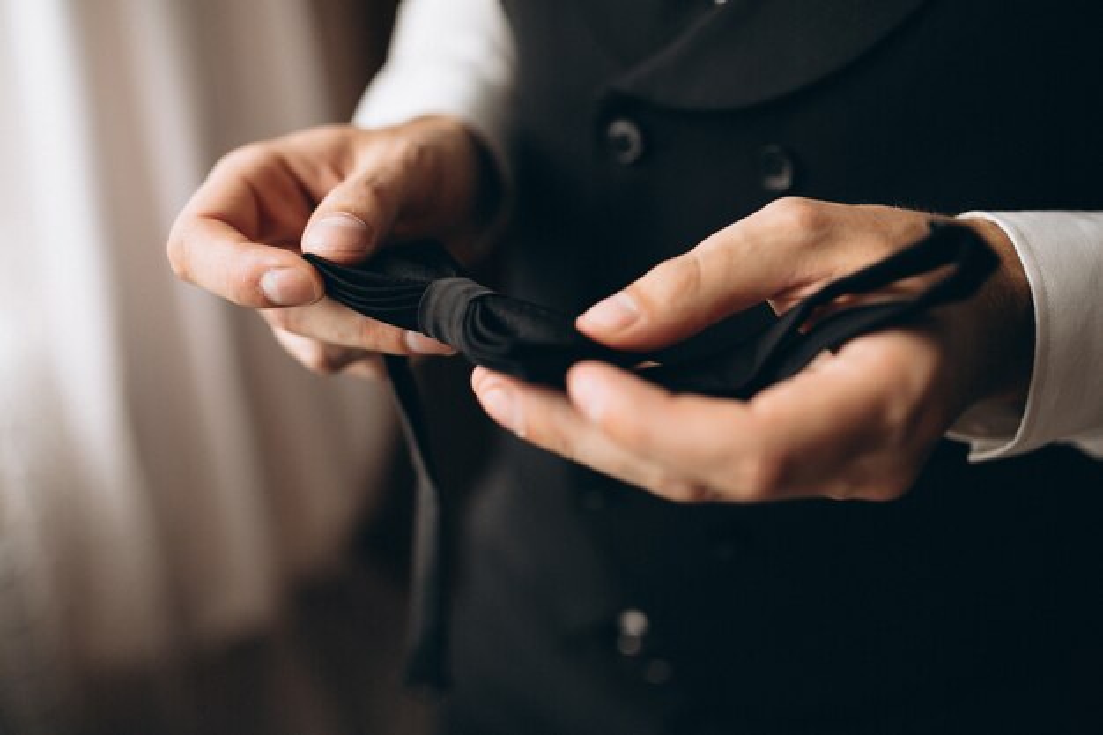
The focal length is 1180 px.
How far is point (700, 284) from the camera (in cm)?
33.7
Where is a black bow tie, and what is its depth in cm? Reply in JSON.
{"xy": [557, 344], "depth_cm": 33.5}
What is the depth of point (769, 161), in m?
0.442
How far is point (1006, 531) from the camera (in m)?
0.490
